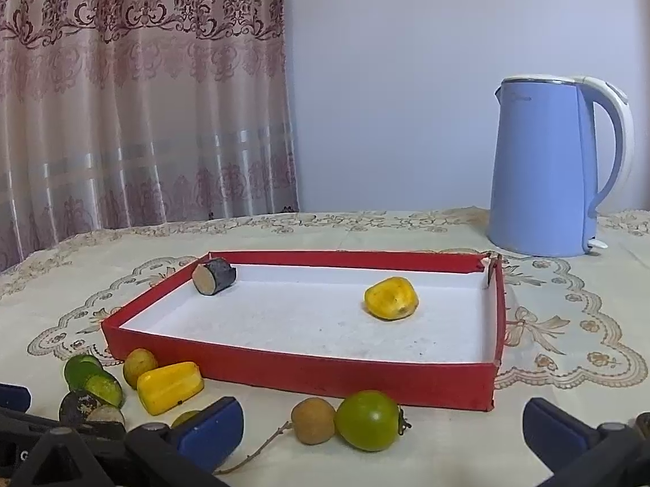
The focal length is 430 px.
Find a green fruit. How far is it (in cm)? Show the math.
Location: (368, 420)
Opposite edges: (347, 398), (391, 443)
Size in the image = √((391 − 347)² + (443 − 398)²) = 63 px
Real size ≈ 3.4 cm
Depth = focal length × real size / size in the image = 430 × 3.4 / 63 = 23.2 cm
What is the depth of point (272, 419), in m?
0.25
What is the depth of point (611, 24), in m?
0.78
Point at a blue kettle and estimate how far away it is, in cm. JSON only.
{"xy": [546, 194], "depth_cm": 48.5}
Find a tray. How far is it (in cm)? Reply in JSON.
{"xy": [293, 325], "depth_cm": 35.7}
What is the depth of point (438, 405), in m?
0.25
